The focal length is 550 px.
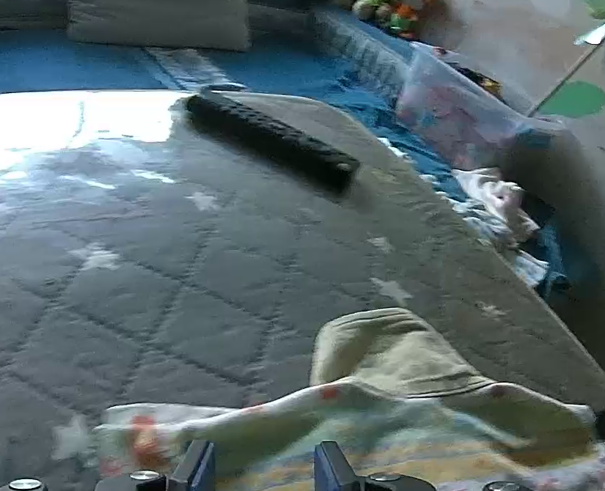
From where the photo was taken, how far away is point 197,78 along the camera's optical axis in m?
1.44

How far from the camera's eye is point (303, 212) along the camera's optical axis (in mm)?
411

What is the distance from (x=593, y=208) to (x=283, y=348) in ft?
4.54

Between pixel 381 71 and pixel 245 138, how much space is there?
1.35 meters

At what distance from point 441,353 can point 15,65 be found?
1.32m

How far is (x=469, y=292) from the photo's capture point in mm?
410

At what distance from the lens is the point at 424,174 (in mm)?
1353

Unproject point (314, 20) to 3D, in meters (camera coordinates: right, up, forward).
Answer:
(0.055, 0.847, 1.918)

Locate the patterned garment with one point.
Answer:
(410, 467)

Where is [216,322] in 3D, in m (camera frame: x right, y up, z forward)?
(-0.046, -0.041, 0.290)

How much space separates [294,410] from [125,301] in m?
0.11

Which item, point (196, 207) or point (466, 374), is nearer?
point (466, 374)

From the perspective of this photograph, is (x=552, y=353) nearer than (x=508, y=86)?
Yes

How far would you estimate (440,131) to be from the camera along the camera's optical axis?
1471 mm

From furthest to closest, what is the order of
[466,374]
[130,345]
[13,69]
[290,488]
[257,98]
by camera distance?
[13,69]
[257,98]
[466,374]
[130,345]
[290,488]

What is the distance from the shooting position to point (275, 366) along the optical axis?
27.9 cm

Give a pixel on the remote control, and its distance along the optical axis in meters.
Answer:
(272,141), 0.467 meters

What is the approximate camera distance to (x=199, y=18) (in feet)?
5.28

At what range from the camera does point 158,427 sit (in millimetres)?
202
